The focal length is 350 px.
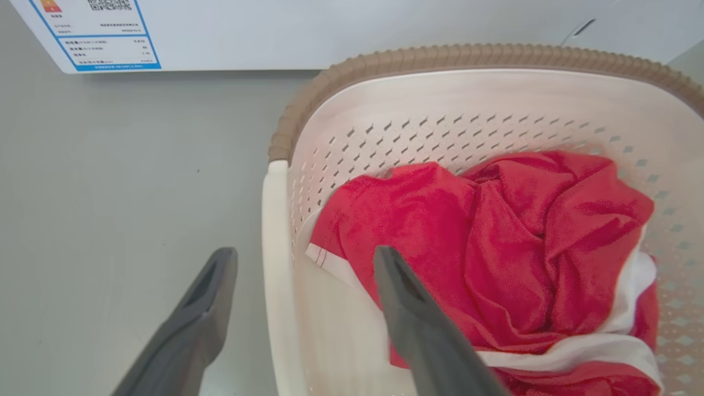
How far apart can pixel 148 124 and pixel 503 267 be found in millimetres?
320

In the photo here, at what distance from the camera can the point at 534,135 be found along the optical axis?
0.923 feet

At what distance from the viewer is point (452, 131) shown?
266 millimetres

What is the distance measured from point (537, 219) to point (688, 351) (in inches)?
5.15

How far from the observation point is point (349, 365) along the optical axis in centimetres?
26.2

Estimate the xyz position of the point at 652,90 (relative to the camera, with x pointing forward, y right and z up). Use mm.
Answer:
(242, 190, 68)

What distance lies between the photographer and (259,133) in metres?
0.327

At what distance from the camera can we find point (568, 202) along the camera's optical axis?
0.840 feet

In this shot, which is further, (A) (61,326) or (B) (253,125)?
(B) (253,125)

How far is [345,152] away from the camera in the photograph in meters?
0.250

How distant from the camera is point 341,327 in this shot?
27.2cm

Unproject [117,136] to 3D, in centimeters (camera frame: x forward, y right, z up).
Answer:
(29.9, -21.0, 5.6)

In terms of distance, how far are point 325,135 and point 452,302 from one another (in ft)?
0.502

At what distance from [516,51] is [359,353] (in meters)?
0.228

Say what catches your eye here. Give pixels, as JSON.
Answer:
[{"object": "energy label", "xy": [87, 11]}, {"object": "large white washing machine", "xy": [355, 4]}]

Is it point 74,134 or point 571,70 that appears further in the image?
point 74,134

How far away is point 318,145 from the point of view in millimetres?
223
